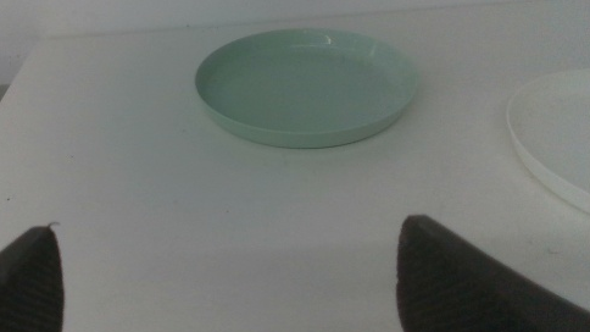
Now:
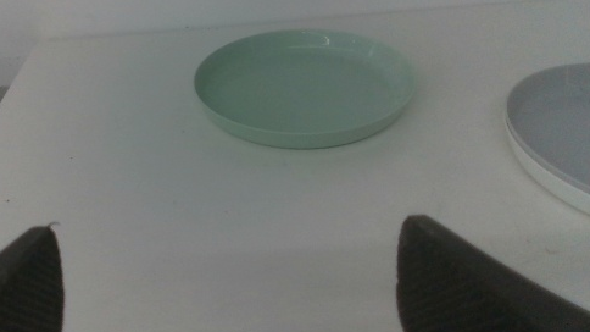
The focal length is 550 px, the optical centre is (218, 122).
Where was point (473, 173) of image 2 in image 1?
[475, 174]
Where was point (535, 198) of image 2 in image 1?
[537, 199]
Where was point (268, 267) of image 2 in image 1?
[269, 267]
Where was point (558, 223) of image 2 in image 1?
[560, 224]
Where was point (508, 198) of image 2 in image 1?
[510, 198]
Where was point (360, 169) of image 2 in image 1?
[361, 168]
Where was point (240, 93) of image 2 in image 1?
[241, 92]
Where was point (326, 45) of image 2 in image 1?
[327, 45]
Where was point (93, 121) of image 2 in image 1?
[94, 120]
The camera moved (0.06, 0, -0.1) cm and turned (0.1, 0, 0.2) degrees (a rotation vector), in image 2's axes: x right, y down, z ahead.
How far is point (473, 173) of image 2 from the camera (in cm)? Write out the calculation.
Match in image 1: (475, 174)
Lens distortion: small
Without the rotation = (475, 174) rotated by (-0.1, 0, -0.2) degrees = (475, 174)
Shift in x = 475 - 473 = 2 px, too small to triangulate
Estimated depth ~ 36.7 cm
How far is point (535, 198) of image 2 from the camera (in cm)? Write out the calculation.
Match in image 1: (537, 199)
Lens distortion: small
Without the rotation = (537, 199) rotated by (-0.1, 0, -0.2) degrees = (537, 199)
Shift in x = 537 - 535 = 2 px, too small to triangulate
Estimated depth ~ 34.2 cm
